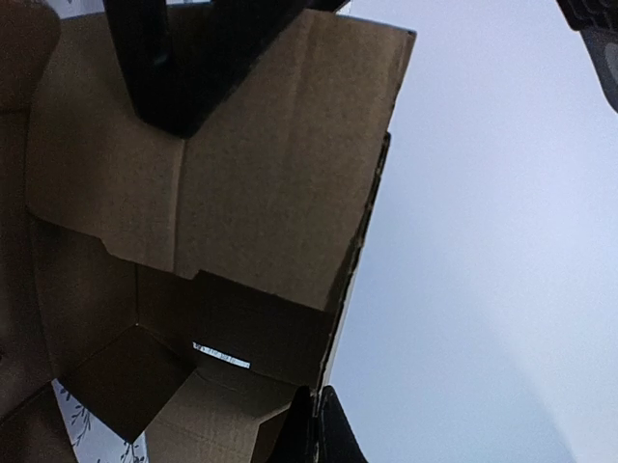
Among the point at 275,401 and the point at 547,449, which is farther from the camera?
the point at 547,449

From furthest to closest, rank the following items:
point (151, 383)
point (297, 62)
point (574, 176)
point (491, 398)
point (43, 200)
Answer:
point (491, 398) → point (574, 176) → point (151, 383) → point (43, 200) → point (297, 62)

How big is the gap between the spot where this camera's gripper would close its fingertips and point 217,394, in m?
0.10

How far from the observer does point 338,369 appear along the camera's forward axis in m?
0.53

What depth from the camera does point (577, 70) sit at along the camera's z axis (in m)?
0.43

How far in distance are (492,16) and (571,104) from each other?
21.6cm

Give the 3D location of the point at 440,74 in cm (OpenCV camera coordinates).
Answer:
(21.7, -25.8, 47.9)

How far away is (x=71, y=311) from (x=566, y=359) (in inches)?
28.46

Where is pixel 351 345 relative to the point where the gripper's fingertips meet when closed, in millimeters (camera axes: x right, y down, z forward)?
(68, 143, 434)

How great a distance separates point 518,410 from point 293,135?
69.4cm

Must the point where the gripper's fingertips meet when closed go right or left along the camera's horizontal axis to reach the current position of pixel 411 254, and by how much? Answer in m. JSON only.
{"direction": "right", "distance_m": 0.159}

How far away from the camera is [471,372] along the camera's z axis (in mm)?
498

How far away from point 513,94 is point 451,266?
32.0cm

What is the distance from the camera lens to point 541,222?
467mm

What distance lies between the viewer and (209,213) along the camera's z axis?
0.222 feet

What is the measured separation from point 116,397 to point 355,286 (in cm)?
42.8

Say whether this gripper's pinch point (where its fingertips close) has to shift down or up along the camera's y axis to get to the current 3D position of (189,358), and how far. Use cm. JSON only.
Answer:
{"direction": "down", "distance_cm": 2.0}

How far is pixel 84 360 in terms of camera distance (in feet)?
0.42

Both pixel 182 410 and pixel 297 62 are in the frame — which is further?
pixel 182 410

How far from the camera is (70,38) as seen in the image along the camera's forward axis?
0.204ft

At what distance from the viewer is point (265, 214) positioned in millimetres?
65

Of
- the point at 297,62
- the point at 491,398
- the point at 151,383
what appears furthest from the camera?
the point at 491,398

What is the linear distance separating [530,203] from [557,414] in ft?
1.47

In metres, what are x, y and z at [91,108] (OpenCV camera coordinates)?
(-0.055, -0.030, 0.066)

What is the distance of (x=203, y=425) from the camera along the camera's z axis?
16.9cm

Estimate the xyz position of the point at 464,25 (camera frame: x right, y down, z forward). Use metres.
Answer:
(0.275, -0.364, 0.464)

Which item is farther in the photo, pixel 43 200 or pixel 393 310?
pixel 393 310
